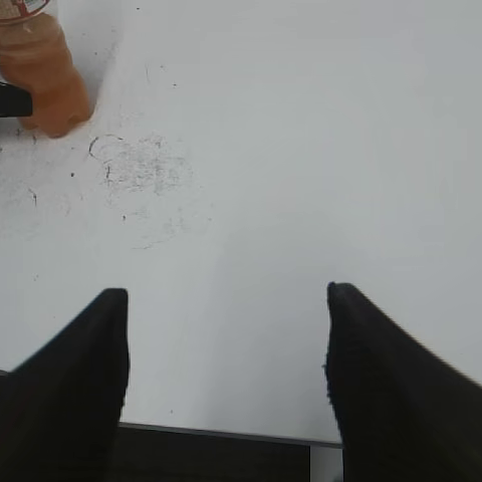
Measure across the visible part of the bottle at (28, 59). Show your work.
Physical size ≈ 5.0 cm
Edges: (1, 73), (66, 41)
Apparent size = √((66 - 1)² + (73 - 41)²) = 72 px
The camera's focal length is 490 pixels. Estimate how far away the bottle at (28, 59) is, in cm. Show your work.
Distance from the camera = focal length · physical size / apparent size = 490 · 5.0 / 72 = 34.0 cm
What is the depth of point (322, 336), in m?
0.33
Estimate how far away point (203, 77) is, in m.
0.47
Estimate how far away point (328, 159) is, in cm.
41.6
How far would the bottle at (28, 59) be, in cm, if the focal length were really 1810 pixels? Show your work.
Distance from the camera = focal length · physical size / apparent size = 1810 · 5.0 / 72 = 125.7 cm
